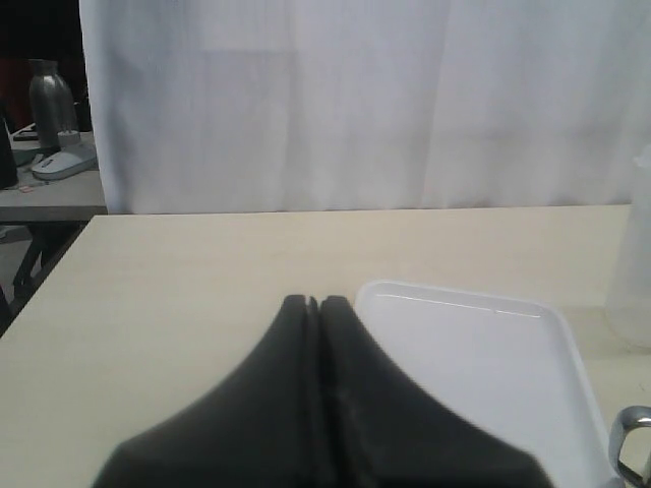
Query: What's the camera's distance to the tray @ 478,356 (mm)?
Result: 441
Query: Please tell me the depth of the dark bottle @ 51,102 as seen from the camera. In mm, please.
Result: 1185
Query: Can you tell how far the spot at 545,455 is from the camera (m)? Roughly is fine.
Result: 0.35
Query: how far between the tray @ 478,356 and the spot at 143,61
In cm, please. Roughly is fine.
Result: 50
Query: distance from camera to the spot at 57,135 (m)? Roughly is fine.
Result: 1.22
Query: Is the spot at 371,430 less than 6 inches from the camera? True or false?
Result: True
